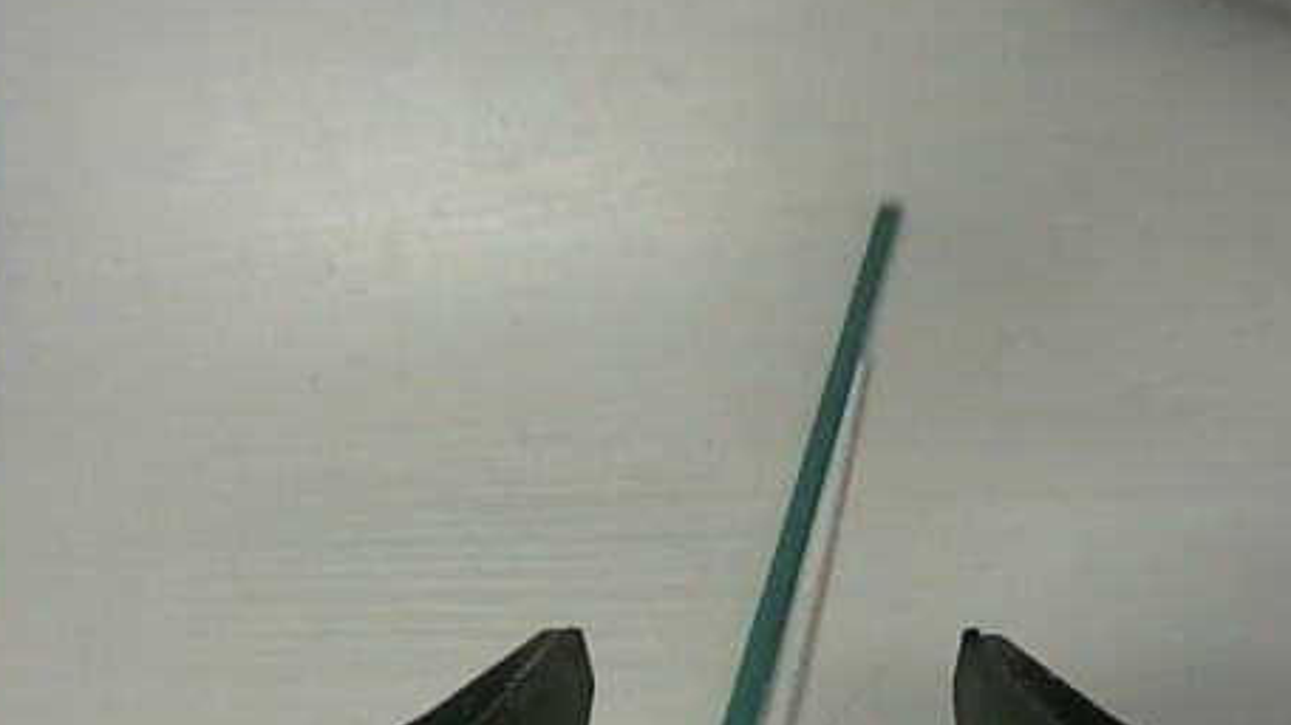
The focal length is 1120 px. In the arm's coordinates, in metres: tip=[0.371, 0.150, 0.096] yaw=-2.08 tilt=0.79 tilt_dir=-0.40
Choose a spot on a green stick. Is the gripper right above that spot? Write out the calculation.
Green stick: at (771, 624)
Where the gripper would land: (817, 570)
Offset right in the image ~ -0.009 m
Offset up in the image ~ -0.012 m
Image right, in the arm's axes = (cos(yaw), sin(yaw)) = (cos(-2.08), sin(-2.08)) = (-0.487, -0.873)
Image up, in the arm's axes = (-sin(yaw), cos(yaw)) = (0.873, -0.487)
Move = offset right * image right + offset up * image up = -0.009 * (-0.487, -0.873) + (-0.012) * (0.873, -0.487) = (-0.006, 0.014) m
New position = tip + move = (0.371, 0.150) + (-0.006, 0.014) = (0.365, 0.164) m
Length of the move = sqrt((-0.006)**2 + 0.014**2) = 0.015 m
Lined up (within 0.02 m)? 0.015 < 0.02, so yes
